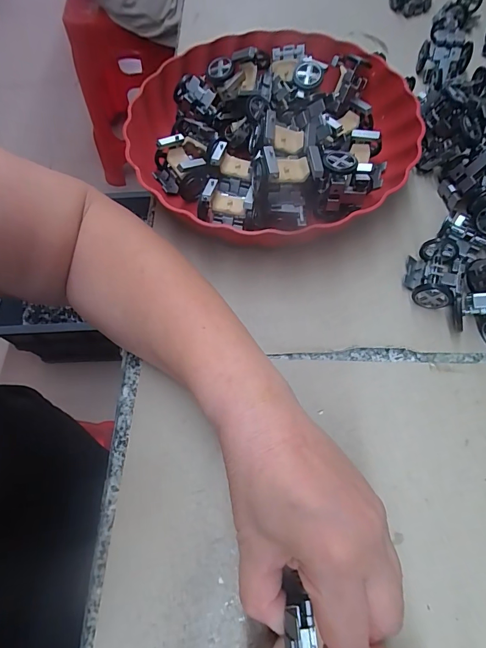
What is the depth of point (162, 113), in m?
0.307
